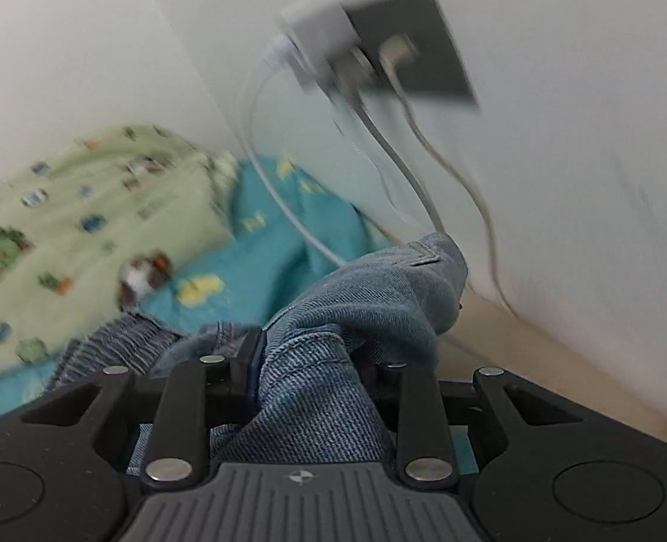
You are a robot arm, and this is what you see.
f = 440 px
From the green printed fleece blanket located at column 65, row 251 to pixel column 634, row 275 it is 84 centimeters.
The green printed fleece blanket located at column 65, row 251 has a depth from the camera of 71 centimeters.
Ranking pixel column 347, row 149 and the grey socket plate located at column 419, row 38 by depth, the farther comes out as pixel column 347, row 149.
